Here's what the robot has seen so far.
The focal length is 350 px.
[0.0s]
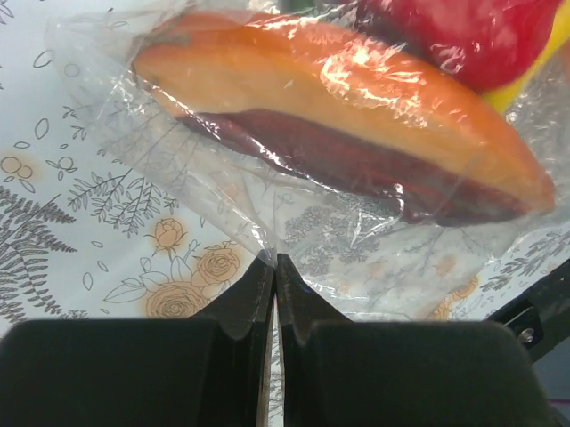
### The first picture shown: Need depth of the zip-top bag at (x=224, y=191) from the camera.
20.7 centimetres.

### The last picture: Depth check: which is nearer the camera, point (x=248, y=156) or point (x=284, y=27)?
Point (x=284, y=27).

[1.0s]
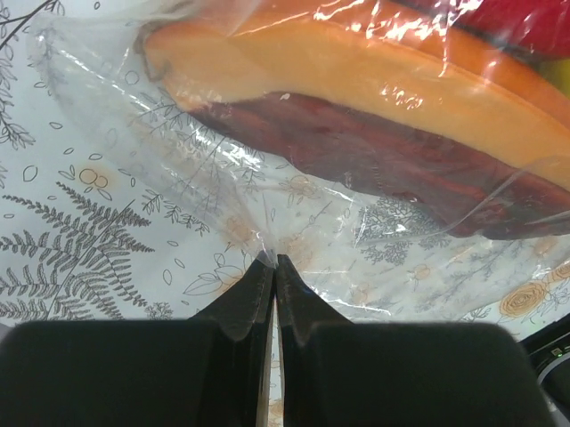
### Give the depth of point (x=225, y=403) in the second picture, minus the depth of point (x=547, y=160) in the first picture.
-22.9 centimetres.

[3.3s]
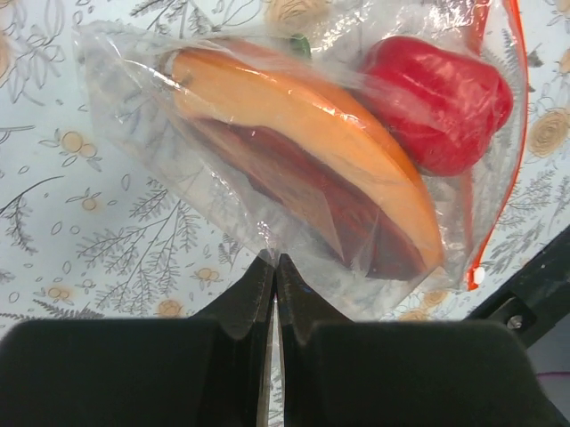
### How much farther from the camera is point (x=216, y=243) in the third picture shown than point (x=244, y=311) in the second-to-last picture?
18.7 centimetres.

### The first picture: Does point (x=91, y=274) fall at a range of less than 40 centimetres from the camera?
Yes.

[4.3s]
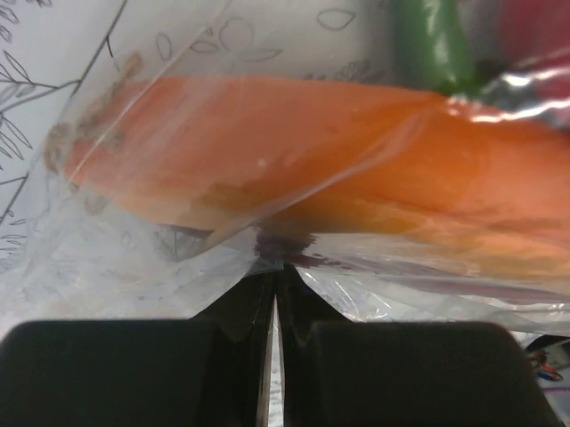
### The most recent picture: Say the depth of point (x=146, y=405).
2.8 centimetres.

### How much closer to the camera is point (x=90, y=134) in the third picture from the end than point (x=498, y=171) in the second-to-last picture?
13.3 centimetres.

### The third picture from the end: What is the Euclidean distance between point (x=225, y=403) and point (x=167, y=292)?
19.6 centimetres.

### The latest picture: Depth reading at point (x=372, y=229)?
10.7 centimetres.

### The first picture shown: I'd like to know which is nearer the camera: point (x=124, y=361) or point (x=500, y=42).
Point (x=124, y=361).

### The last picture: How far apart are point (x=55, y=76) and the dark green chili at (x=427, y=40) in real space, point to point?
9.4 centimetres.

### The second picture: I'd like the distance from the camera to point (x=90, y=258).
20.3 centimetres.

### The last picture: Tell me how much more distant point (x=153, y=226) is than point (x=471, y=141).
3.8 centimetres.

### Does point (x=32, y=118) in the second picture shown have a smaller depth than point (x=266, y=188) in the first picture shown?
Yes.

